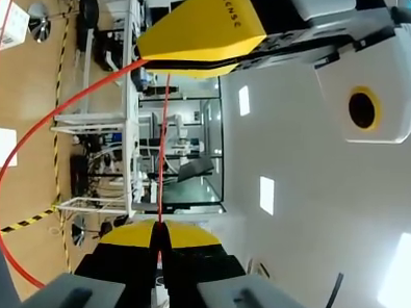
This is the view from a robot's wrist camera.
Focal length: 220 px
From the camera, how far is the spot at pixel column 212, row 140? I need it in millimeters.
Around 6054 millimeters
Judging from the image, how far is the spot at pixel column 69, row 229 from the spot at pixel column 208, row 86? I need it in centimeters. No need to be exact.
Around 509 centimeters
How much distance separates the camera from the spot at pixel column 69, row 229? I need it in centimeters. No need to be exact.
Around 184 centimeters
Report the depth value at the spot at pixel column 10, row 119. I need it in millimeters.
Around 1014 millimeters
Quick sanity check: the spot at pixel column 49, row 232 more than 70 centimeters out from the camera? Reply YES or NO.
YES
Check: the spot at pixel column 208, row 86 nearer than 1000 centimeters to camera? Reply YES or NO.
YES
